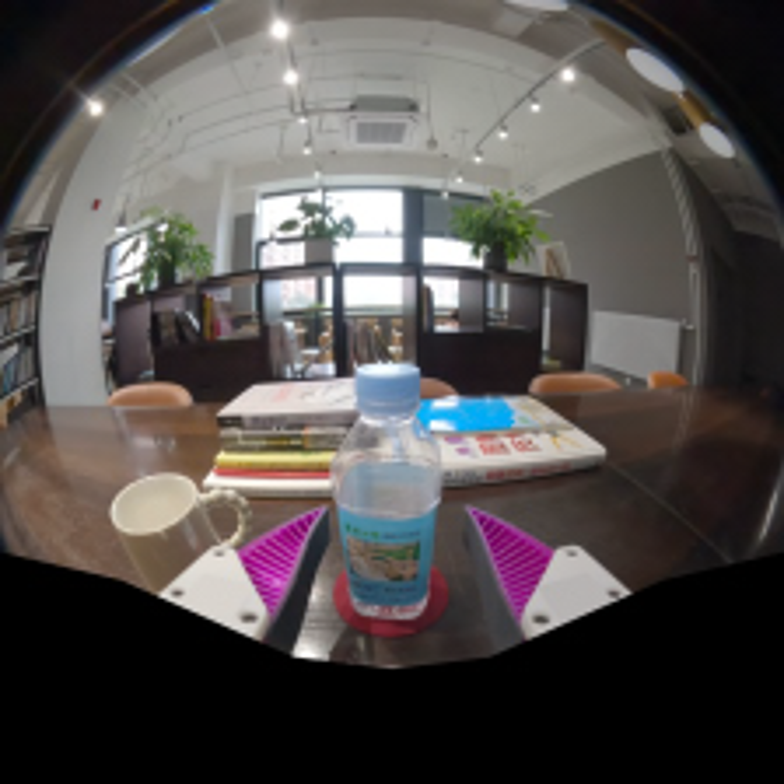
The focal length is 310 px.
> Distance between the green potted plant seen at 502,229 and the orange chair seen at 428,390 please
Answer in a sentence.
In the real scene, the green potted plant seen at 502,229 and the orange chair seen at 428,390 are separated by 126.3 cm, point to point.
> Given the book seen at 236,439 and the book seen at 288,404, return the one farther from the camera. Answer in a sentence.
Comparing how far the book seen at 236,439 and the book seen at 288,404 are from the camera, the farther is the book seen at 288,404.
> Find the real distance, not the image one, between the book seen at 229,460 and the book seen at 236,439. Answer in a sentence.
Measured in 3D, the distance from the book seen at 229,460 to the book seen at 236,439 is 3.0 cm.
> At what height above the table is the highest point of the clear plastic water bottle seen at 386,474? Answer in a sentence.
Measured up from the table, the highest point of the clear plastic water bottle seen at 386,474 is at 17.6 cm.
